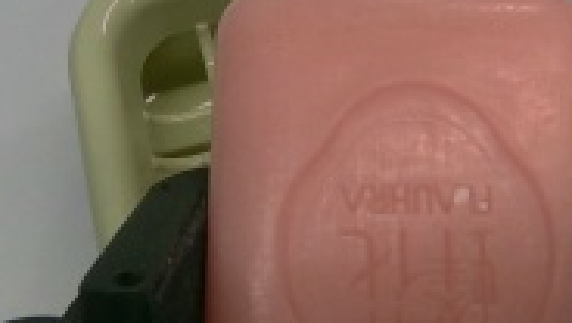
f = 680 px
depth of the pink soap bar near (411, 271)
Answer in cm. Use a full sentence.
The distance from the camera to the pink soap bar near (411, 271) is 7.7 cm.
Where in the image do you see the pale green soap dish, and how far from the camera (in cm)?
(141, 38), 13.4 cm
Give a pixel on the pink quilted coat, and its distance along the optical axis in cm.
I'd need a view that shows the pink quilted coat, and this one doesn't.
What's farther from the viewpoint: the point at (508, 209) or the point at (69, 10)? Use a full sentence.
Between the point at (508, 209) and the point at (69, 10), the object deeper in the scene is the point at (69, 10).
